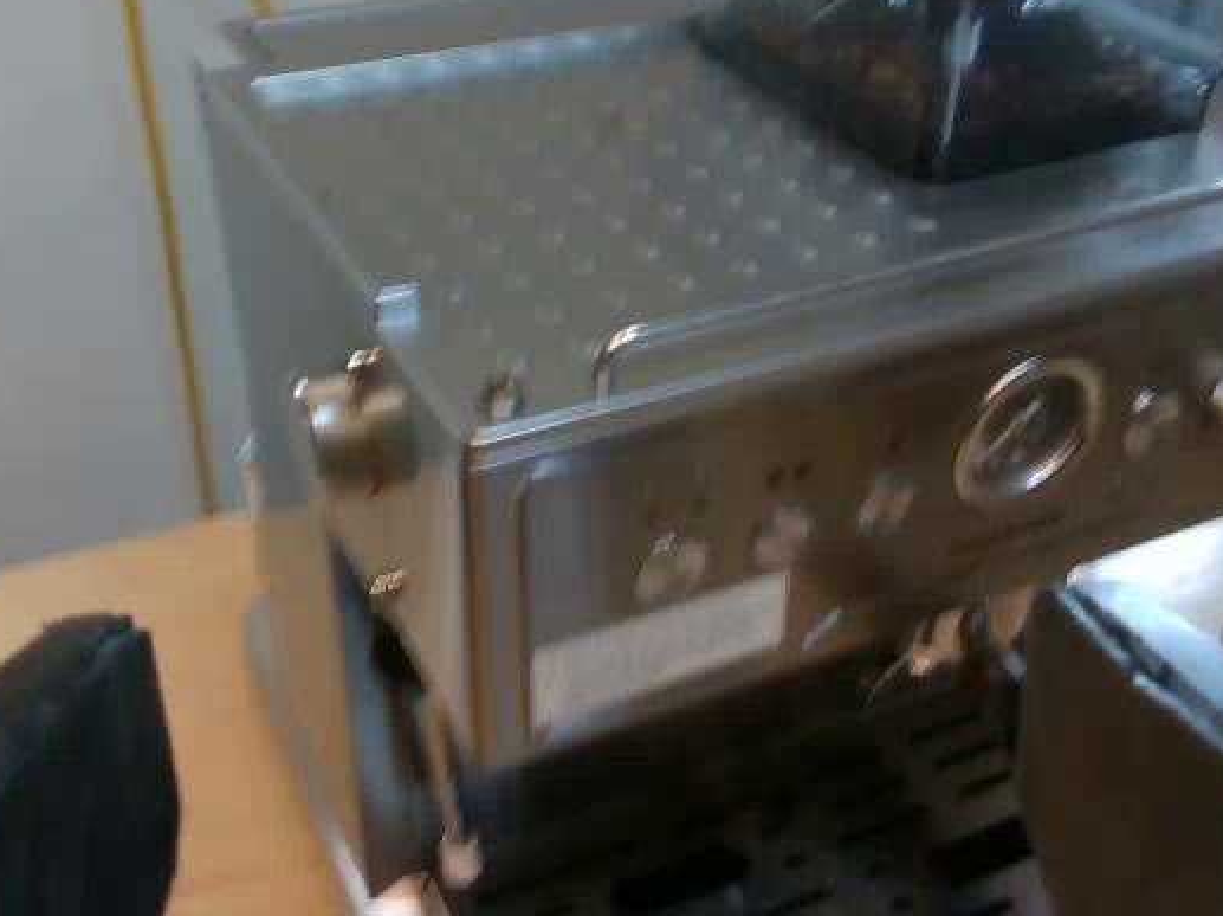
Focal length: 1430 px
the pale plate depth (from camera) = 0.339 metres
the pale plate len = 0.065 metres
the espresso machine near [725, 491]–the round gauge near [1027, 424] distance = 0.086 metres
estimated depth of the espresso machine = 0.318 metres
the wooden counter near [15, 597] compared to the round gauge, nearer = the round gauge
